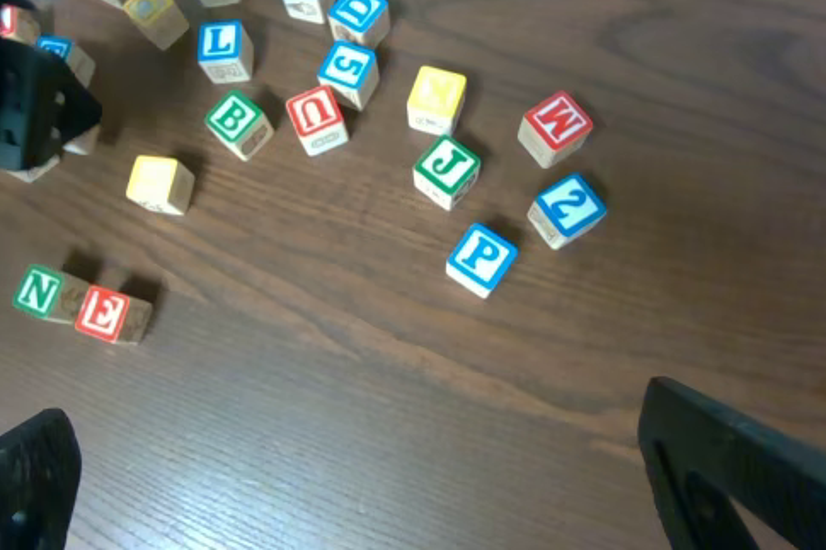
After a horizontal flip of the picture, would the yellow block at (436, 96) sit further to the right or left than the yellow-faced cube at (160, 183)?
left
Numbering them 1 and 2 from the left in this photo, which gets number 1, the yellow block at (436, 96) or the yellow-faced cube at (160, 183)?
the yellow-faced cube
